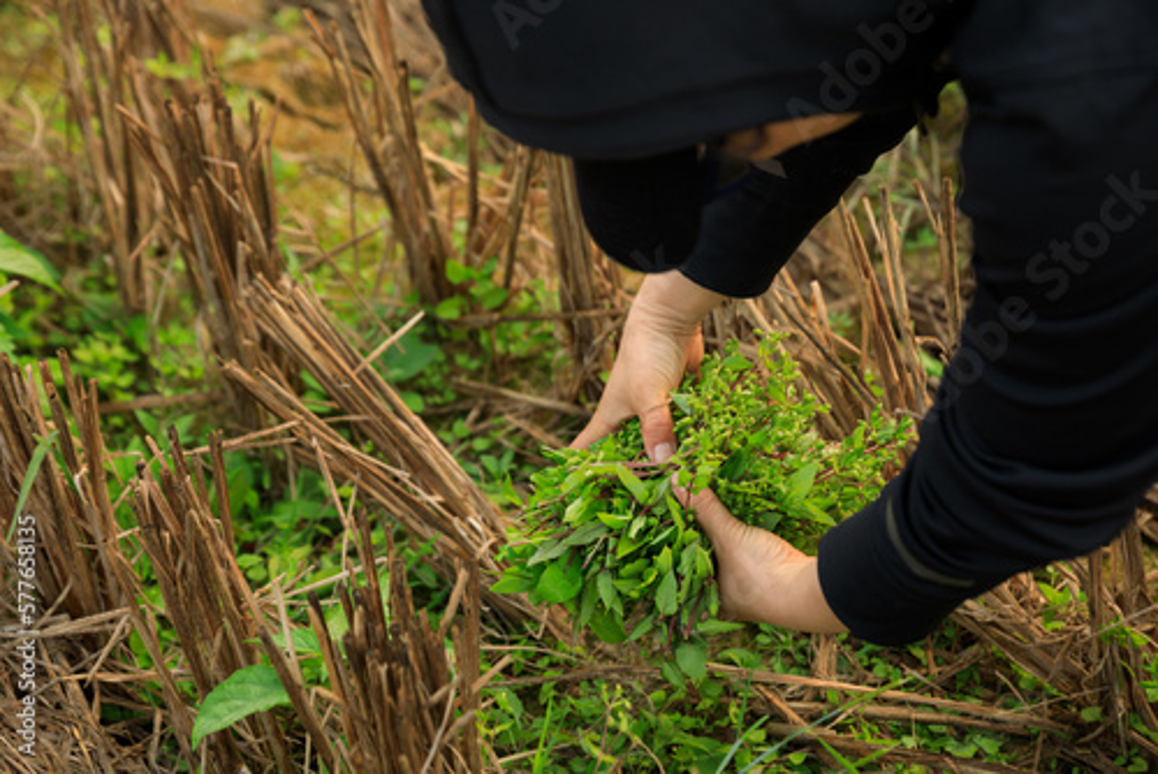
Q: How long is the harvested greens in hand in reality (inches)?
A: 11.8 inches
